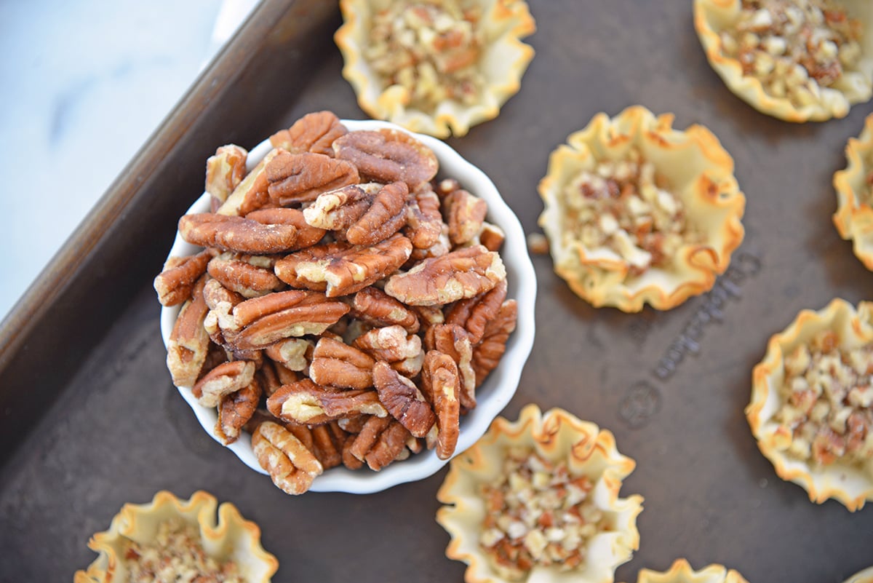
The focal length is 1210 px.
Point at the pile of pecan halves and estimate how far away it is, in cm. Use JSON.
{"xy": [337, 300], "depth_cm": 24.9}
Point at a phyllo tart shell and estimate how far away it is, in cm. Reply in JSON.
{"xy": [643, 209], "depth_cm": 31.3}
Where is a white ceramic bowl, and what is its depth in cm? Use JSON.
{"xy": [485, 391], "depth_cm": 27.1}
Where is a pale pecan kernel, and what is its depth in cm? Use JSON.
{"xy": [343, 266], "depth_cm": 24.1}
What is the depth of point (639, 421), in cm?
31.3
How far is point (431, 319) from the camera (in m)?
0.255
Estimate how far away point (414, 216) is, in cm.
25.3
